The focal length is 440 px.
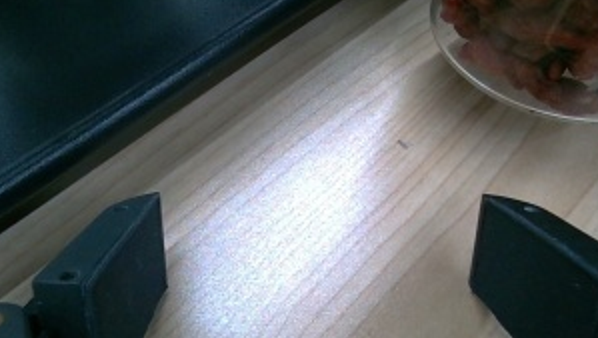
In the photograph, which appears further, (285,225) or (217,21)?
(217,21)

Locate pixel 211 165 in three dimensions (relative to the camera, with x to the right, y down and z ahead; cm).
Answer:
(-2.4, -0.1, 11.9)

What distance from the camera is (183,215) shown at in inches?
4.37

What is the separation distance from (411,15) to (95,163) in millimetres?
114

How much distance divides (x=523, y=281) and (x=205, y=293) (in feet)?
0.219

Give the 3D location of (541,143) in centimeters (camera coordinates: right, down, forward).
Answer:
(6.9, -0.7, 12.7)

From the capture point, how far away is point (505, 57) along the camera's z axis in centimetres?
11.7

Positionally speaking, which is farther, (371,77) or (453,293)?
(371,77)

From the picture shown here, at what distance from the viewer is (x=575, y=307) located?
0.064 meters

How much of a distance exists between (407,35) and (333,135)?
0.049 metres

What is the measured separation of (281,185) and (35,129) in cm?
6.5

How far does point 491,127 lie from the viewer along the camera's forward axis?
0.129 metres

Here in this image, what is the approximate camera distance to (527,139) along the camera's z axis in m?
0.127

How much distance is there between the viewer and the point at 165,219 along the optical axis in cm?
11.0

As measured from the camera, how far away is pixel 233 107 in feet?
0.428

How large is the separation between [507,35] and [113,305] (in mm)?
110

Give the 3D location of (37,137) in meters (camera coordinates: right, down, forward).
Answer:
(-0.067, -0.008, 0.108)

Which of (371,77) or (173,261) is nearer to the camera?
(173,261)

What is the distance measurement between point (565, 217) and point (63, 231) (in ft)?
0.424

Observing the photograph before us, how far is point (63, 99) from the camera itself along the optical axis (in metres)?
0.115

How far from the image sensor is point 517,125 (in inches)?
5.11
